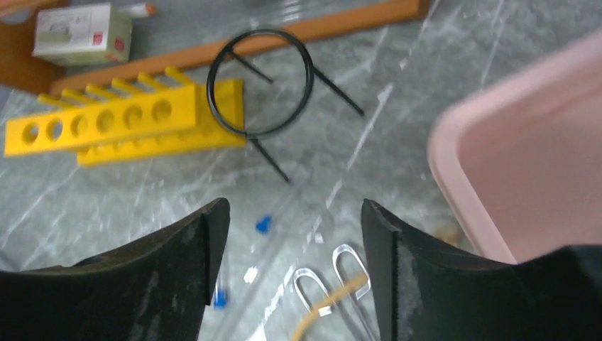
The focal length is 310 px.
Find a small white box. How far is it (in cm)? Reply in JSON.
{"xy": [82, 32], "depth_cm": 36.1}
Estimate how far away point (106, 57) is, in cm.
37.4
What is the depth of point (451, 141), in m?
0.163
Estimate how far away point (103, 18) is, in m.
0.356
